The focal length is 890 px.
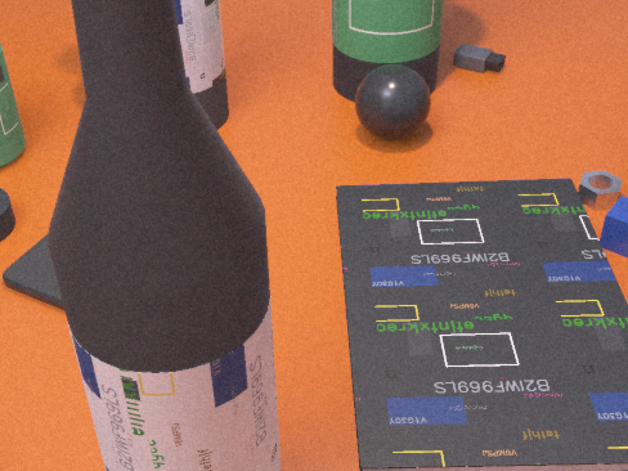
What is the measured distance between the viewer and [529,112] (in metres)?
0.717

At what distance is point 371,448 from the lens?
450 mm

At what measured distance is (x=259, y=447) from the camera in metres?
0.354

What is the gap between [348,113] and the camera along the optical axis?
28.39 inches

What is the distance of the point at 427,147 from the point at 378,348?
0.738ft

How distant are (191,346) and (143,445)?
0.184 ft

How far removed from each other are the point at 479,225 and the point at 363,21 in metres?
0.198

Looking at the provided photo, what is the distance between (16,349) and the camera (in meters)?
0.519

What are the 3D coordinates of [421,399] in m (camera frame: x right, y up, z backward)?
(0.056, -0.086, -0.475)

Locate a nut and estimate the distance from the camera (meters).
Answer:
(599, 189), 0.612 meters

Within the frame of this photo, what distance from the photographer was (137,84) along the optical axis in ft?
0.849

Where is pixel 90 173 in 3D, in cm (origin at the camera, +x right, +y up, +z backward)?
(-6.9, 1.9, -27.4)

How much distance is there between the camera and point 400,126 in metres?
0.658

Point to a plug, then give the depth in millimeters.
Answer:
[478,59], 762 millimeters

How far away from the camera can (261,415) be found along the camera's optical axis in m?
0.346
